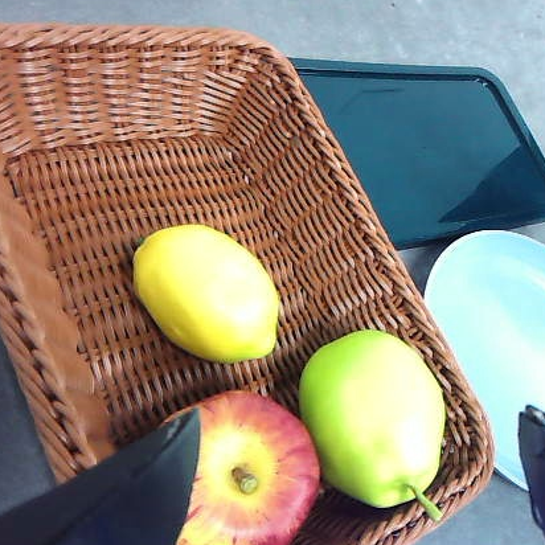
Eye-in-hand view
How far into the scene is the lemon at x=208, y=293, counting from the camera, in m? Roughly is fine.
0.27 meters
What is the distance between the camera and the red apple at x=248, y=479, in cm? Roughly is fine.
24 centimeters
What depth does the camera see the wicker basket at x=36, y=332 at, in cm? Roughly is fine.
23 centimeters
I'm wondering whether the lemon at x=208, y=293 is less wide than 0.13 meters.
Yes
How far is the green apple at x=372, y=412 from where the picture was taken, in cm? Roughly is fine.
26 centimeters
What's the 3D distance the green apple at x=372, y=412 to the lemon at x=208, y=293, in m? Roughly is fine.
0.09 meters
